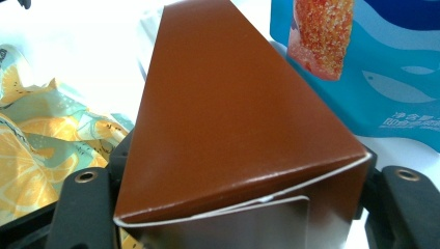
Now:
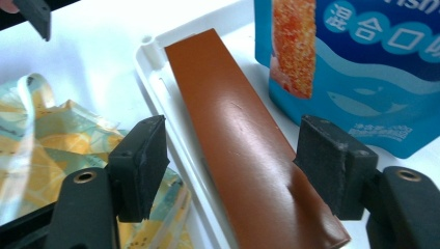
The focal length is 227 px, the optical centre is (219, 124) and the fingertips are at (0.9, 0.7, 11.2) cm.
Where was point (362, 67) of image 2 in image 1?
[420, 36]
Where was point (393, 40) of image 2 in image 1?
out of view
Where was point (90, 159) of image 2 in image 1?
[78, 147]
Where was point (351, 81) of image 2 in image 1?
[399, 56]
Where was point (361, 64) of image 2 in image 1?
[419, 32]
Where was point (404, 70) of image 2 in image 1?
out of view
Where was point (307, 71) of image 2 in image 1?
[338, 44]
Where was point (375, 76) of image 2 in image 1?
[436, 48]
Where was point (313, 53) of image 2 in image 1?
[350, 19]
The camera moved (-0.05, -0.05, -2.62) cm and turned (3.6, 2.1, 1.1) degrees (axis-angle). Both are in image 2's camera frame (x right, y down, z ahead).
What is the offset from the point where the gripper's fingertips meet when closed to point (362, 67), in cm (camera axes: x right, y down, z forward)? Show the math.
In image 1: (420, 36)
Lens distortion: small
Corrected for the turn = (420, 36) rotated by (-3.6, -2.1, -1.1) degrees = (400, 51)
Disparity in x = 400 - 362 = 38 px
Pixels from centre = 400 - 219 = 181 px
Depth = (focal length · move right - pixels from centre · move ahead) / disparity = (227 · (-0.05) - 181 · (-2.62)) / 38 = (-11.35 - (-474.22)) / 38 = 462.87 / 38 = 12.2 cm
Right of the camera = (x - centre x) · depth / focal length = (362 - 219) · 12.2 / 227 = 7.7 cm
Down from the camera = (y - centre y) · depth / focal length = (67 - 124) · 12.2 / 227 = -3.1 cm
From the fingertips = (right, down, depth) - fingertips = (7.7, -3.1, 12.2) - (0.9, 0.7, 11.2) = (6.8, -3.8, 1.0) cm
Between the fingers? no
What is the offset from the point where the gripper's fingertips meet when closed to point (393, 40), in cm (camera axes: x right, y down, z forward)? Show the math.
In image 1: out of view, so can't triangulate
Estimated depth ≈ 10.3 cm
Right of the camera = (x - centre x) · depth / focal length = (393 - 219) · 10.3 / 227 = 7.9 cm
Down from the camera = (y - centre y) · depth / focal length = (40 - 124) · 10.3 / 227 = -3.8 cm
From the fingertips = (right, down, depth) - fingertips = (7.9, -3.8, 10.3) - (0.9, 0.7, 11.2) = (7.0, -4.5, -0.9) cm
Between the fingers? no
